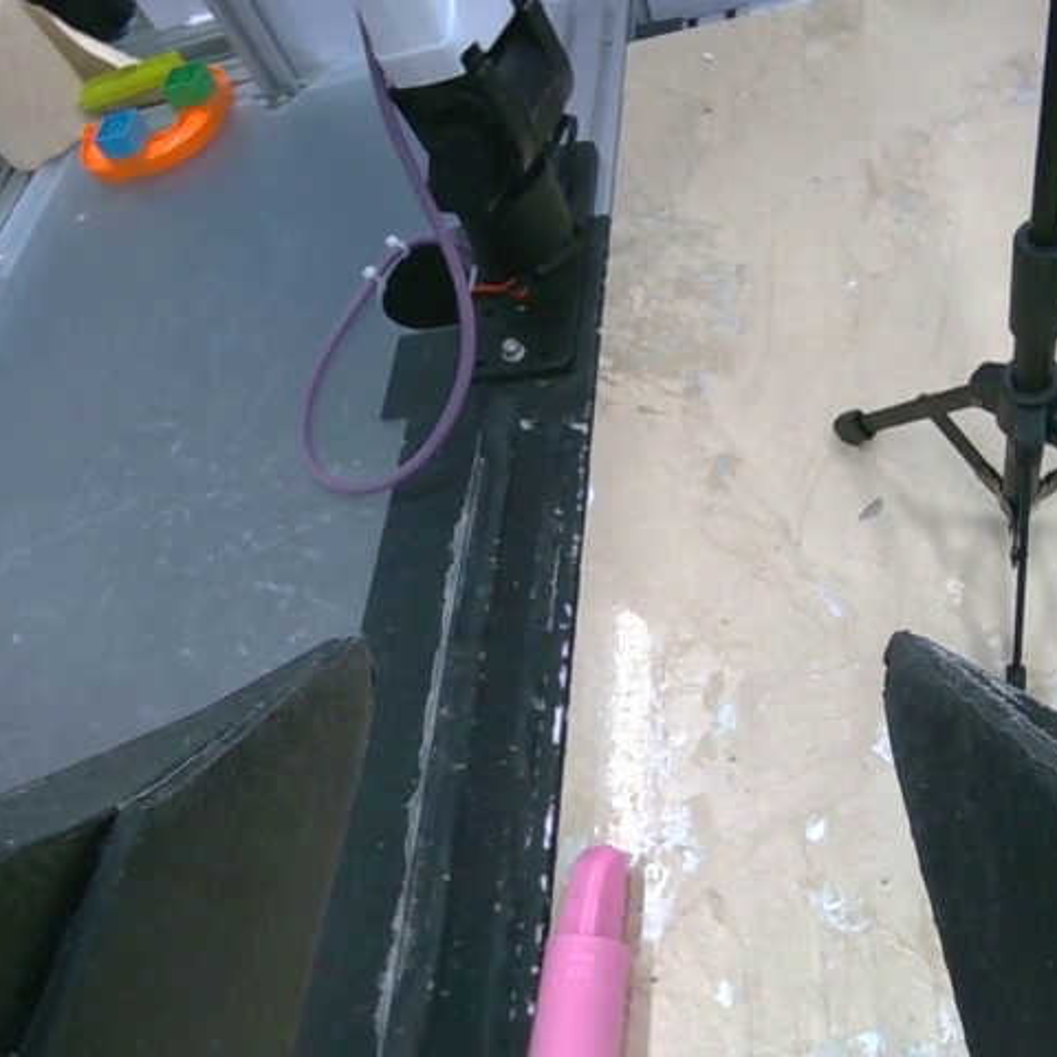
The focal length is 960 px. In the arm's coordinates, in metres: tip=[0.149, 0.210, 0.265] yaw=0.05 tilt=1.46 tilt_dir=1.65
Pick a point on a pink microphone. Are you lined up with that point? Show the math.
Pink microphone: pixel (589, 972)
Going straight down, the gripper lands at: (805, 1016)
Offset right in the image ≈ -0.072 m
Offset up in the image ≈ 0.014 m
Image right, in the arm's axes = (cos(yaw), sin(yaw)) = (cos(0.05), sin(0.05)) = (0.999, 0.050)
Image up, in the arm's axes = (-sin(yaw), cos(yaw)) = (-0.050, 0.999)
Move = offset right × image right + offset up × image up = -0.072 × (0.999, 0.050) + 0.014 × (-0.050, 0.999) = (-0.073, 0.010) m
Goal = tip + move = (0.149, 0.210) + (-0.073, 0.010) = (0.076, 0.220) m
Distance to move = √((-0.073)² + 0.010²) = 0.074 m
Lined up (within 0.02 m)? 0.074 ≥ 0.02, so no
